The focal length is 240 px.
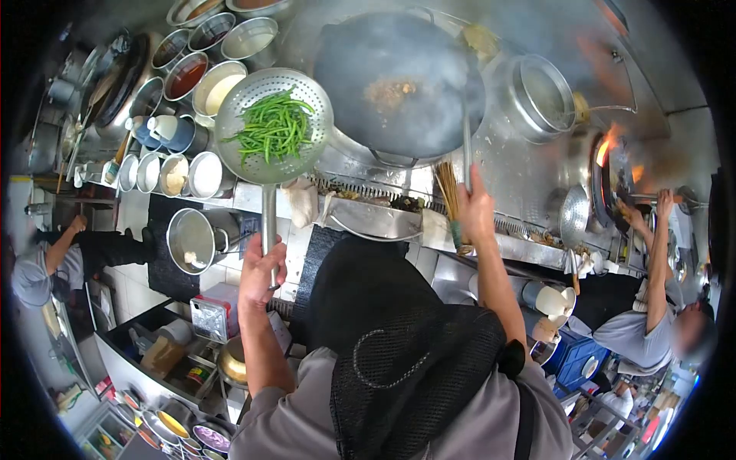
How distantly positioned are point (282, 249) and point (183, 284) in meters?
1.56

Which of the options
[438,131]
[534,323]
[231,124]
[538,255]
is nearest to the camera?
[231,124]

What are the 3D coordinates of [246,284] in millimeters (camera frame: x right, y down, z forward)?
(-203, 94, 351)

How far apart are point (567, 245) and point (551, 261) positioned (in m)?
0.16

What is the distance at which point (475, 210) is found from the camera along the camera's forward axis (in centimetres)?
41.3

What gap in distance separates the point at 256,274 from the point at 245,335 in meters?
0.12

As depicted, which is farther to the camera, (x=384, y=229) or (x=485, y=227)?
(x=384, y=229)

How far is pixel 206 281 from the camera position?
1.32m

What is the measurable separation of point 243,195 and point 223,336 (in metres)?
0.95

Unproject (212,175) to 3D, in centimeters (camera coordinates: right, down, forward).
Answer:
(-40.6, -14.0, 51.1)

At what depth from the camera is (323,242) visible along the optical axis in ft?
4.58

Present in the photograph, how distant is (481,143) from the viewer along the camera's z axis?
0.71 m

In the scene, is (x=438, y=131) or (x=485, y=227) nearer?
(x=485, y=227)

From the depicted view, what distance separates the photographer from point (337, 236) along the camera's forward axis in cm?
139.5

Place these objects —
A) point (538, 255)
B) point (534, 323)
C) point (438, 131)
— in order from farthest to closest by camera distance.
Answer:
point (538, 255) > point (534, 323) > point (438, 131)

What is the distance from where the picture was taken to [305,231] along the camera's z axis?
56.04 inches

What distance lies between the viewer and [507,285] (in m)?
0.37

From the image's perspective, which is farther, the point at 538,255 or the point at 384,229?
the point at 538,255

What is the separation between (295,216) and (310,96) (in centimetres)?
29.2

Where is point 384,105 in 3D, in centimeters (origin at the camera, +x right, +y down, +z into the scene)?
(4.7, -34.4, 59.5)

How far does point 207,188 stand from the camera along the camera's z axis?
49.5cm

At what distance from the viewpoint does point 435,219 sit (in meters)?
0.64

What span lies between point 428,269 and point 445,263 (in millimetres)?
146
